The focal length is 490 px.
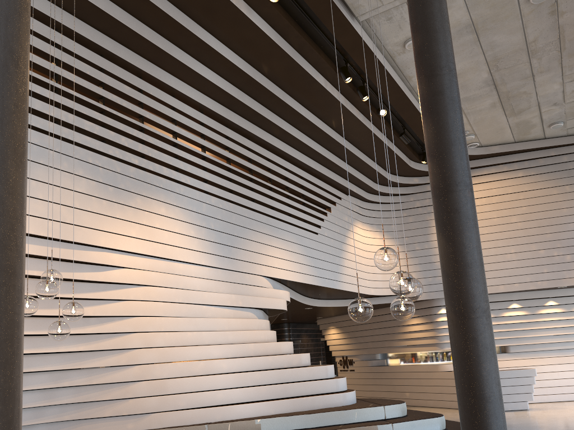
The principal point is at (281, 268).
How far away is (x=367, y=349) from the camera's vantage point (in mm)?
14814

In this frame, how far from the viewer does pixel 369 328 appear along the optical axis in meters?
14.6

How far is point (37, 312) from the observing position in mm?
4852

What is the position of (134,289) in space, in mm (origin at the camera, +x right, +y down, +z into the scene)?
(-1668, 243, 5628)

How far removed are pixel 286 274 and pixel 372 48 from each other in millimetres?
3788

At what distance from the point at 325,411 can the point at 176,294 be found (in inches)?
91.0

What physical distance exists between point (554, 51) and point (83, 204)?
25.0 feet

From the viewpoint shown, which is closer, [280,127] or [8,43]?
[8,43]

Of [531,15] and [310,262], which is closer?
[531,15]

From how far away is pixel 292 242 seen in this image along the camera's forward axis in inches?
350

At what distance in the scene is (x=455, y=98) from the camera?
4.66 m

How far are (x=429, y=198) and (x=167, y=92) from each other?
307 inches

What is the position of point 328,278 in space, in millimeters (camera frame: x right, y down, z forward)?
(960, 205, 9991)

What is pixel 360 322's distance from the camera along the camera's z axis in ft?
10.7

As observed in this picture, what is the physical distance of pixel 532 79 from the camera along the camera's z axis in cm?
883

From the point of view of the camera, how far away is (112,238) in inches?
213

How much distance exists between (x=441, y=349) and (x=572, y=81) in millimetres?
6621

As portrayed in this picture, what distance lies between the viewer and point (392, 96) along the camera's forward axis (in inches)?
342

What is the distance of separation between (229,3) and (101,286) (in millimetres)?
3645

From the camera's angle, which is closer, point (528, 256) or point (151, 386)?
point (151, 386)

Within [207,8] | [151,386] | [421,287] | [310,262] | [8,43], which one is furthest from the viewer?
[310,262]

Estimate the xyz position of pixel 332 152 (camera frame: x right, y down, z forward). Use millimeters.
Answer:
(1041, -2360, 10009)

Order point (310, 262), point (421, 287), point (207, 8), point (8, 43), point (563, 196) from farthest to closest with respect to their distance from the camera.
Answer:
point (563, 196) → point (310, 262) → point (207, 8) → point (421, 287) → point (8, 43)
